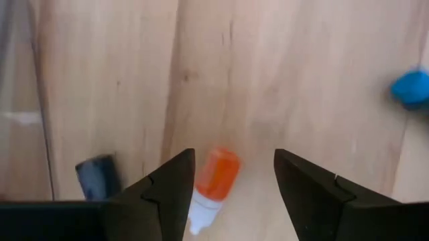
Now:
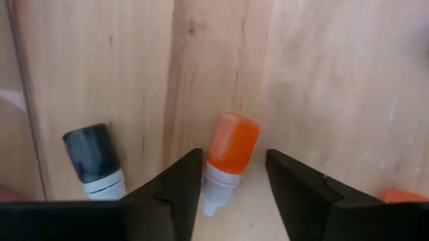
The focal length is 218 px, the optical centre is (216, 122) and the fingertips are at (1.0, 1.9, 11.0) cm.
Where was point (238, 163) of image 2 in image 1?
[220, 192]
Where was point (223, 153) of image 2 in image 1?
[209, 182]
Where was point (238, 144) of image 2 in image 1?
[223, 174]
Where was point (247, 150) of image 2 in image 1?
[229, 181]
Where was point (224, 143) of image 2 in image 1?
[210, 174]
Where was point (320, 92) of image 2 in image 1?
[294, 130]
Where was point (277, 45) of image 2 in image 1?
[258, 91]
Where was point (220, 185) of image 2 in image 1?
[204, 208]
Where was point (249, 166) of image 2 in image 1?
[230, 194]
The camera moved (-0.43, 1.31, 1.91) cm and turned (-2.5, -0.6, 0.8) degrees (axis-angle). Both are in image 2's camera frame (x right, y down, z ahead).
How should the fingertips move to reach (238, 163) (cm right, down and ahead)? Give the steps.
In image 1: (220, 192)
Lens distortion: small
Without the rotation = (220, 192) rotated by (2.5, 0.6, -0.8) degrees = (223, 182)
Disparity in y = 182 − 163 = 19 px
Pixels from centre = 182 − 122 = 60 px
Depth = (focal length × move down − pixels from centre × move ahead) / disparity = (218 × 1.31 − 60 × 1.91) / 19 = (285.58 − 114.6) / 19 = 170.98 / 19 = 9.0 cm
Right of the camera = (x − centre x) × depth / focal length = (238 − 216) × 9.0 / 218 = 0.9 cm
Down from the camera = (y − centre y) × depth / focal length = (163 − 122) × 9.0 / 218 = 1.7 cm
From the fingertips = (right, down, depth) − fingertips = (0.9, 1.7, 9.0) − (1.0, 1.9, 11.0) = (-0.1, -0.2, -2.0) cm
Would the fingertips close on that exact spot? yes
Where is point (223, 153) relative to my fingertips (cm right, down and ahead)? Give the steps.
In image 1: (209, 182)
Lens distortion: small
Without the rotation = (209, 182) rotated by (2.5, 0.6, -0.8) degrees = (212, 172)
Disparity in y = 172 − 153 = 19 px
Pixels from centre = 172 − 122 = 50 px
Depth = (focal length × move down − pixels from centre × move ahead) / disparity = (218 × 1.31 − 50 × 1.91) / 19 = (285.58 − 95.5) / 19 = 190.08 / 19 = 10.0 cm
Right of the camera = (x − centre x) × depth / focal length = (223 − 216) × 10.0 / 218 = 0.3 cm
Down from the camera = (y − centre y) × depth / focal length = (153 − 122) × 10.0 / 218 = 1.4 cm
From the fingertips = (right, down, depth) − fingertips = (0.3, 1.4, 10.0) − (1.0, 1.9, 11.0) = (-0.7, -0.5, -1.0) cm
Would the fingertips close on that exact spot? yes
